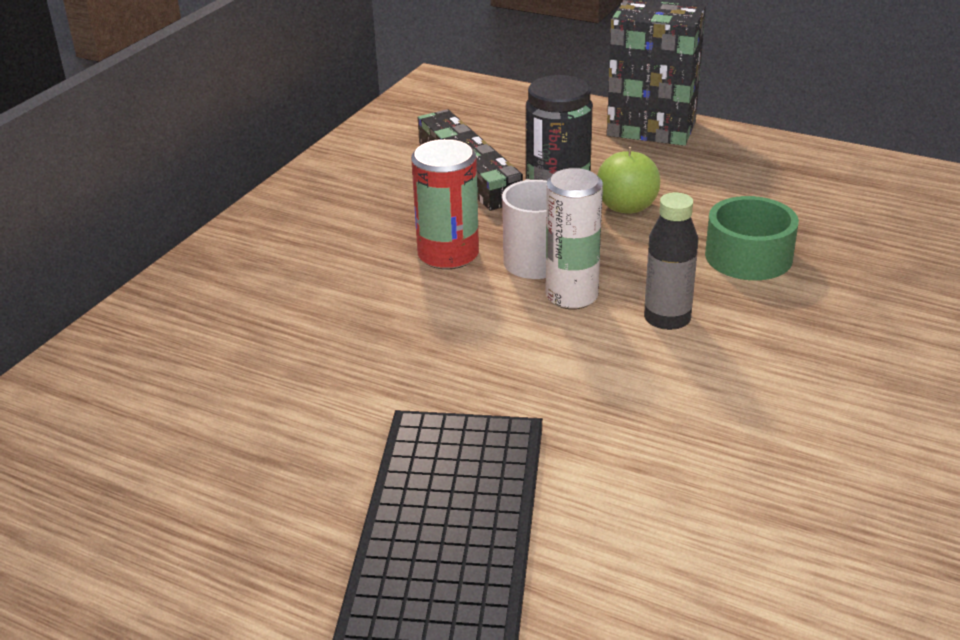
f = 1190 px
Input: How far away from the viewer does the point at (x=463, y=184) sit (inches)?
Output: 47.1
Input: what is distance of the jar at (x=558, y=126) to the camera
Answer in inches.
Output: 49.0
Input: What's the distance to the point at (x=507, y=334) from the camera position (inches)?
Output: 45.4
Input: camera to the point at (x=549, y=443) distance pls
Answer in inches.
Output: 40.2
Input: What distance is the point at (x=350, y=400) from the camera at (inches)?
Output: 42.4
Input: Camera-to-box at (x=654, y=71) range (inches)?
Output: 56.2
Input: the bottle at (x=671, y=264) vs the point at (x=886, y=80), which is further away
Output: point at (x=886, y=80)
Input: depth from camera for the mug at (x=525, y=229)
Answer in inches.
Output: 47.3
